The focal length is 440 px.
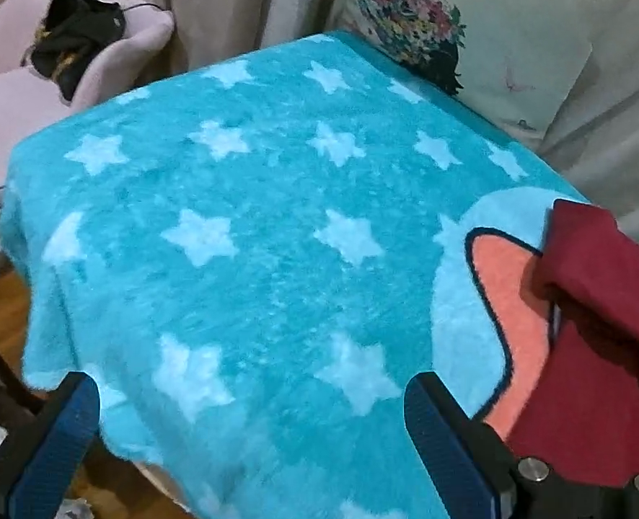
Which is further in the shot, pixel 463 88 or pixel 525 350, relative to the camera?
pixel 463 88

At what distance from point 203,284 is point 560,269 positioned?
11.92 inches

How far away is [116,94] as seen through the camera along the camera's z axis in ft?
2.54

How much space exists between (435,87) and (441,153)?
0.15 metres

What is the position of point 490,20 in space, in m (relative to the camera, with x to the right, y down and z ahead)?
(0.194, -0.253, 0.405)

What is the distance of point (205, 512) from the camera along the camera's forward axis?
29.3 cm

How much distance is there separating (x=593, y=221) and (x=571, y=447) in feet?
0.78

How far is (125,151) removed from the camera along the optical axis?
1.122ft

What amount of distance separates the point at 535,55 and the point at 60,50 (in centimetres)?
93.9

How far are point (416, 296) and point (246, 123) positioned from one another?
22.2cm

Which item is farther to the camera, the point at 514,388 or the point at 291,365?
the point at 514,388

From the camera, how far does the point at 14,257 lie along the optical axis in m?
0.41

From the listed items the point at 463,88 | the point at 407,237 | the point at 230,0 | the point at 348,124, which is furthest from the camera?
the point at 230,0

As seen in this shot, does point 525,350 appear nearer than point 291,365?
No

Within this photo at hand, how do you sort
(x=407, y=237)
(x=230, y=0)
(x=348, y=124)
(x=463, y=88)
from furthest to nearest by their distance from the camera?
(x=230, y=0) → (x=463, y=88) → (x=348, y=124) → (x=407, y=237)

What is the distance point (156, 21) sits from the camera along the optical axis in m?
0.85

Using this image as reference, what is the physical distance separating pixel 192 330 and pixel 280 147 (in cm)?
19.8

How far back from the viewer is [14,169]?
328 mm

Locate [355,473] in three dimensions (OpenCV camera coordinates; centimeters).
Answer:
(2.5, 12.7, 24.4)

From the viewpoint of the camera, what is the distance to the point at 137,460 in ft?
1.05

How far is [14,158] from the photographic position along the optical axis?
32.7 centimetres

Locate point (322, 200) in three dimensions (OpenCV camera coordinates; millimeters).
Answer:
(3, -50, 369)

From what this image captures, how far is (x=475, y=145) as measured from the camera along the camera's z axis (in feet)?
1.61
